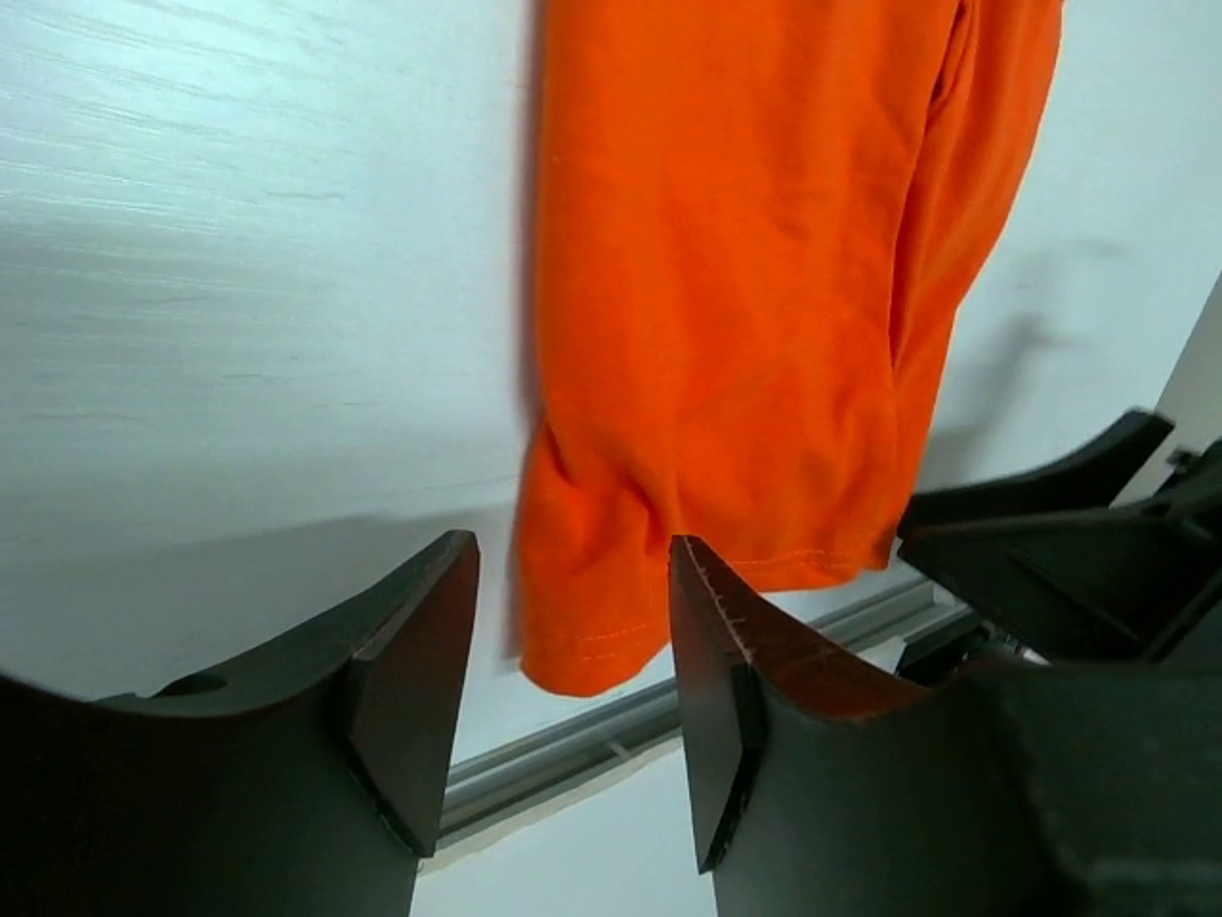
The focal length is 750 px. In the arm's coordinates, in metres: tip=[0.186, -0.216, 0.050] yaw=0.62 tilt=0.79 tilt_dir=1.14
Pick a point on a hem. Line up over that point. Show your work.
Hem: at (631, 640)
Going straight down, the gripper lands at: (462, 472)
Error right in the picture ≈ 0.038 m
Error up in the picture ≈ -0.063 m
Picture right, in the arm's axes = (cos(yaw), sin(yaw)) = (cos(0.62), sin(0.62)) = (0.814, 0.581)
Picture up, in the arm's axes = (-sin(yaw), cos(yaw)) = (-0.581, 0.814)
Move = error right × picture right + error up × picture up = 0.038 × (0.814, 0.581) + (-0.063) × (-0.581, 0.814) = (0.068, -0.029) m
Goal = tip + move = (0.186, -0.216) + (0.068, -0.029) = (0.254, -0.245) m
Distance to move = √(0.068² + (-0.029)²) = 0.074 m
Lined up already (within 0.02 m)? 0.074 ≥ 0.02, so no
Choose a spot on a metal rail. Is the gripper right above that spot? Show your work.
Metal rail: at (575, 747)
Going straight down, the gripper lands at: (462, 472)
Error right in the picture ≈ 0.034 m
Error up in the picture ≈ -0.125 m
Picture right, in the arm's axes = (cos(yaw), sin(yaw)) = (cos(0.62), sin(0.62)) = (0.814, 0.581)
Picture up, in the arm's axes = (-sin(yaw), cos(yaw)) = (-0.581, 0.814)
Move = error right × picture right + error up × picture up = 0.034 × (0.814, 0.581) + (-0.125) × (-0.581, 0.814) = (0.100, -0.082) m
Goal = tip + move = (0.186, -0.216) + (0.100, -0.082) = (0.286, -0.298) m
Distance to move = √(0.100² + (-0.082)²) = 0.129 m
Lined up (within 0.02 m)? 0.129 ≥ 0.02, so no
